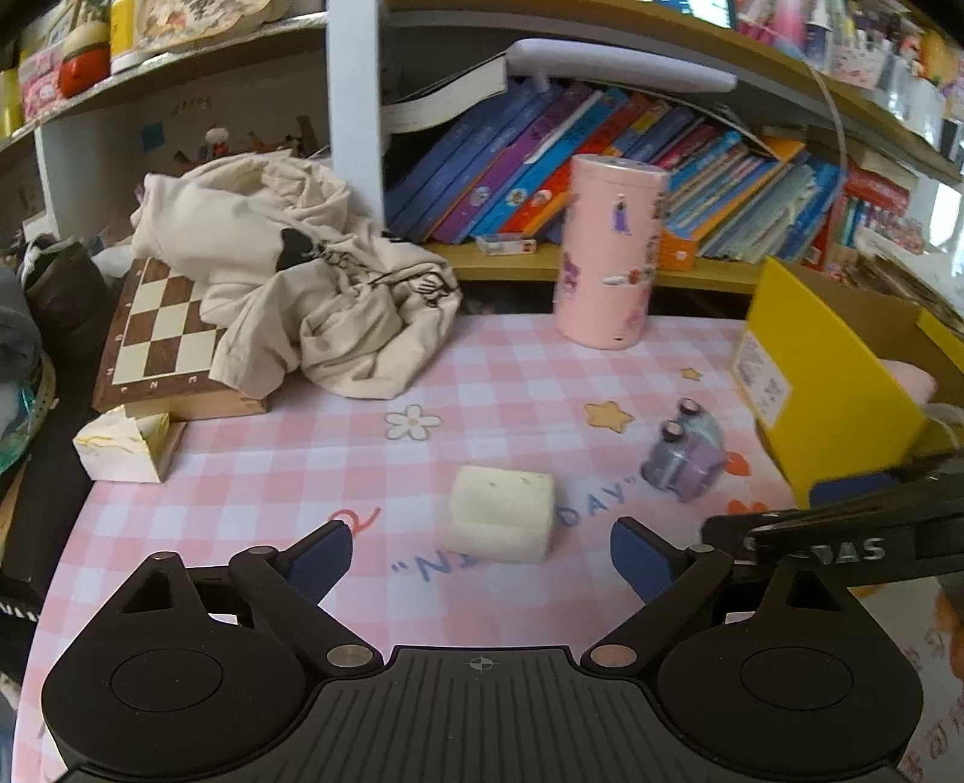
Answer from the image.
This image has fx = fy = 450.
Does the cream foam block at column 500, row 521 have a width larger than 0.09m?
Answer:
no
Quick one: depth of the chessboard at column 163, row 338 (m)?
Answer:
~0.275m
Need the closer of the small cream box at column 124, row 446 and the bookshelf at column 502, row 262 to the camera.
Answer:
the small cream box
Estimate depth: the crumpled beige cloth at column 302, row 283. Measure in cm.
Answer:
~28.8cm
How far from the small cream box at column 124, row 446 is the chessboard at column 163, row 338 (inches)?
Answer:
~3.6in
